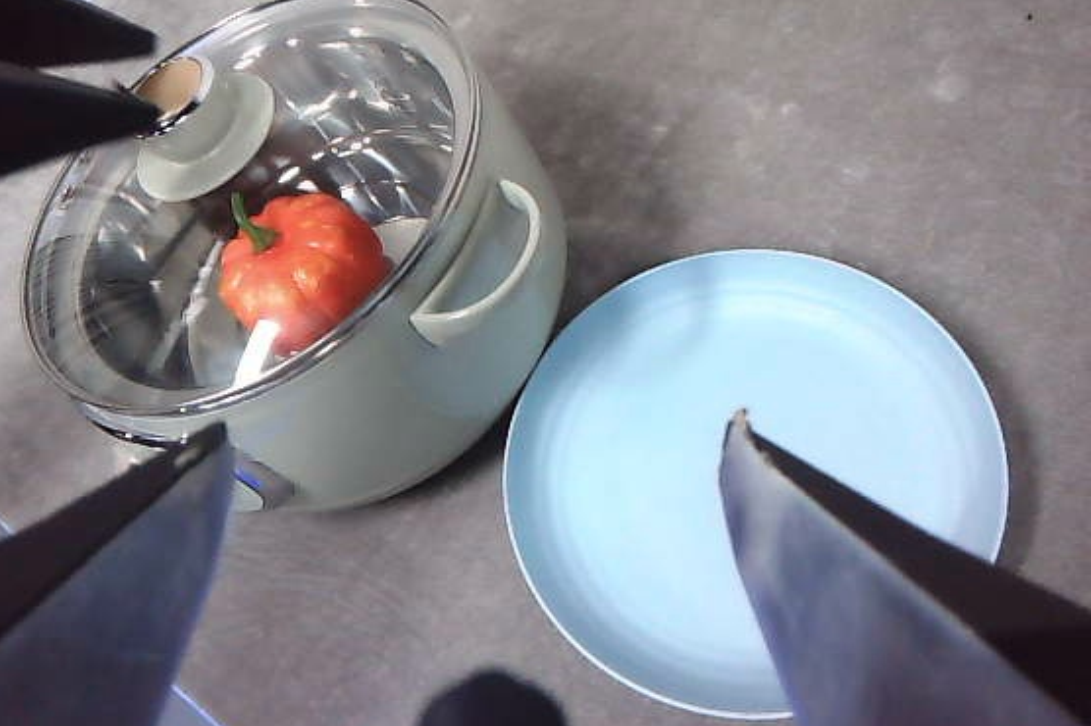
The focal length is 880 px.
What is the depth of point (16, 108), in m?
0.315
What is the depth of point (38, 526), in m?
0.094
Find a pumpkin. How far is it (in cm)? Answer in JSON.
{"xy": [301, 261], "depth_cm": 41.5}
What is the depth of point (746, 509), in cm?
11.9
